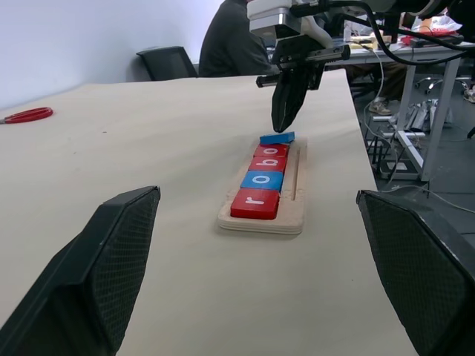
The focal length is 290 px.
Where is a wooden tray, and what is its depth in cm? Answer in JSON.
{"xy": [287, 222], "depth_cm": 19.3}
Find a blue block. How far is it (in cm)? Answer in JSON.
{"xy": [257, 179], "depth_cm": 24.2}
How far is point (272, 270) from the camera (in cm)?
16.8
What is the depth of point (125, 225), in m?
0.07
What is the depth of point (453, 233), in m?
0.07
